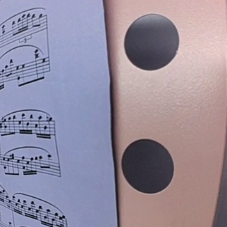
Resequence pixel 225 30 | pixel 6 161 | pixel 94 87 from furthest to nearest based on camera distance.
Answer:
pixel 6 161 > pixel 94 87 > pixel 225 30

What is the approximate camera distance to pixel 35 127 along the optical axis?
103mm

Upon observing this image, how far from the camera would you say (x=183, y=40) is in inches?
2.85

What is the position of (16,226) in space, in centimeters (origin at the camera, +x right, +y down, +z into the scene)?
(-5.5, 6.3, 11.7)

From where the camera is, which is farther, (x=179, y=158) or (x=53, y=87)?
(x=53, y=87)

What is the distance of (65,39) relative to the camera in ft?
0.304

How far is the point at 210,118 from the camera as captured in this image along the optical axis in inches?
2.77

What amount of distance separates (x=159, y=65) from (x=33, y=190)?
8.1cm

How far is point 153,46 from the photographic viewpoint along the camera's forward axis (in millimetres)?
77

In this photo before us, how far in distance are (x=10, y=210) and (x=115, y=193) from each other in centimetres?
7.4

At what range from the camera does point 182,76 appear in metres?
0.073

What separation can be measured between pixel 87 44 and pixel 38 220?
8.6 centimetres

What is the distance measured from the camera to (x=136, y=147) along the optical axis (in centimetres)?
8.1

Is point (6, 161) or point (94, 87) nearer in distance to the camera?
point (94, 87)

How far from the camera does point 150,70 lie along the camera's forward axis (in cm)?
7.8

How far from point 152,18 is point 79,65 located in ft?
0.108

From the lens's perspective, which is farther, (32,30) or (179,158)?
(32,30)

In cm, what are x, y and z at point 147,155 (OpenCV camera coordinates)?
(1.1, 1.4, 7.9)

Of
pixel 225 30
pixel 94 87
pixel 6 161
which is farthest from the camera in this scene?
pixel 6 161

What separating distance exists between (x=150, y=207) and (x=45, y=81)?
6.6cm

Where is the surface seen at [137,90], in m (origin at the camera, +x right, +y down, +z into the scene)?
(0.008, -0.008, 0.080)

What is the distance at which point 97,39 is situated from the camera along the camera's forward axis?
0.281 ft
